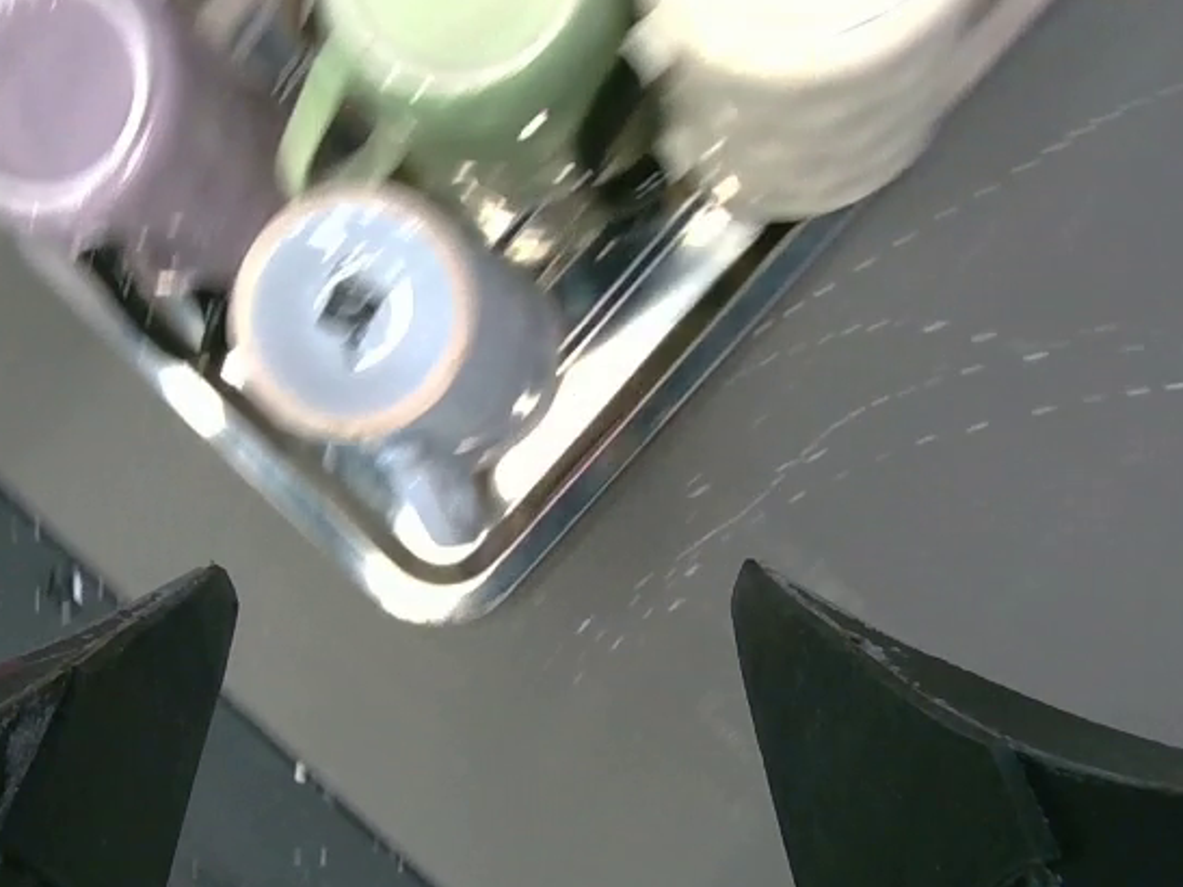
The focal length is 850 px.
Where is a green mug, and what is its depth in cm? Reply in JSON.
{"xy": [472, 50], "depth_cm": 21.8}
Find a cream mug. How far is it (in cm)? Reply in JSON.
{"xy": [799, 61], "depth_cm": 20.1}
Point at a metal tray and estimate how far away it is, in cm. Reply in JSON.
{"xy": [660, 295], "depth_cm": 29.8}
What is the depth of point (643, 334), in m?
0.30
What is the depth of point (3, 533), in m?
0.35
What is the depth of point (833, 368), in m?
0.29
